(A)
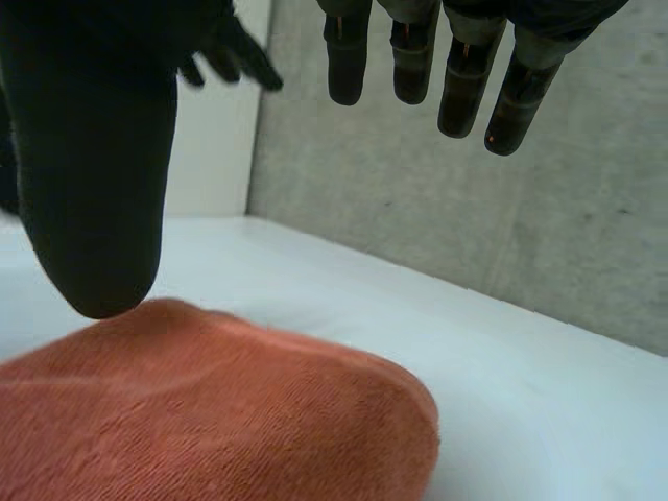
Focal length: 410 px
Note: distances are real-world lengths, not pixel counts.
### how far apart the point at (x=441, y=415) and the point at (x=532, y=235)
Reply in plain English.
Close to 0.383m.

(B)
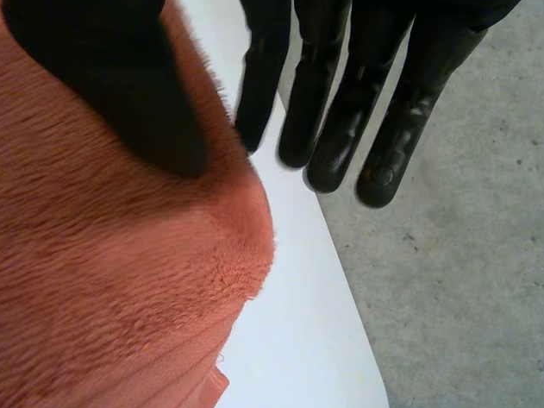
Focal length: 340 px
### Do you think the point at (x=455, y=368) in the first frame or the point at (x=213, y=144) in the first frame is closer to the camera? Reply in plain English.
The point at (x=455, y=368) in the first frame is closer to the camera.

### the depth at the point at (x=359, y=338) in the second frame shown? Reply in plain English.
0.495m from the camera.

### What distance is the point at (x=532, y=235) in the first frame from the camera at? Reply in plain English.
I'd say 0.596m.

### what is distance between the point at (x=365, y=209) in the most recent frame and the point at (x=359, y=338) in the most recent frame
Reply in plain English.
The distance is about 0.189m.

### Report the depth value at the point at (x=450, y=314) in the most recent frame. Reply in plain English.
Roughly 0.472m from the viewpoint.

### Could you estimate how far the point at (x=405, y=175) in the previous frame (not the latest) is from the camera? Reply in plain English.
It's roughly 0.713m from the lens.

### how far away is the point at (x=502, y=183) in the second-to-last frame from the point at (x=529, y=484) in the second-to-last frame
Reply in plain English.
It comes to 0.461m.

